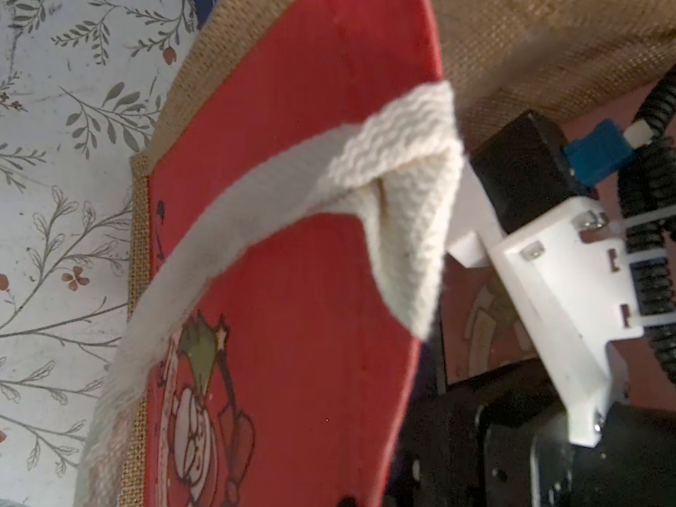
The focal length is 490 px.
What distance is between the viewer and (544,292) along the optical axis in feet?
0.42

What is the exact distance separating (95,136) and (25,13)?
0.237 feet

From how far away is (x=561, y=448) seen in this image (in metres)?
0.13

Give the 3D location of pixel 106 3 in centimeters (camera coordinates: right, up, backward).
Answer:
(-13.6, 13.9, -29.4)

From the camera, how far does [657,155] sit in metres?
0.13

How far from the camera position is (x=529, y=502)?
0.12 meters

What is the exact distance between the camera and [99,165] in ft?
0.93

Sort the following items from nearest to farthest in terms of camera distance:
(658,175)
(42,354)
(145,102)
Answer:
(658,175), (42,354), (145,102)

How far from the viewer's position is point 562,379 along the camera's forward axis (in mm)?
128

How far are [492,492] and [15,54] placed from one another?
306 millimetres

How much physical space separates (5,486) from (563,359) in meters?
0.27

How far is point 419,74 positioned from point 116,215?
0.816 ft

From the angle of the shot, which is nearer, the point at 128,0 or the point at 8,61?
the point at 8,61

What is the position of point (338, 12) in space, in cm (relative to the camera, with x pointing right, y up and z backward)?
(0.0, 4.2, -9.0)

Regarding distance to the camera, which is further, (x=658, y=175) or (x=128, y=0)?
(x=128, y=0)

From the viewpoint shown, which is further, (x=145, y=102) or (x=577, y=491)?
(x=145, y=102)

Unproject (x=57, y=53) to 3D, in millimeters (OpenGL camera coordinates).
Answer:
(-157, 105, -282)

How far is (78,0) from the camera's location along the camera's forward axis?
0.949 feet

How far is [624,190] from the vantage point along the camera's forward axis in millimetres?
131

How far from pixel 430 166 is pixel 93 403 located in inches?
10.14

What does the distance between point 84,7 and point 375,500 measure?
12.15 inches

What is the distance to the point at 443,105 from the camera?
7.6 centimetres

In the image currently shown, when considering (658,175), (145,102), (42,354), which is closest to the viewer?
(658,175)
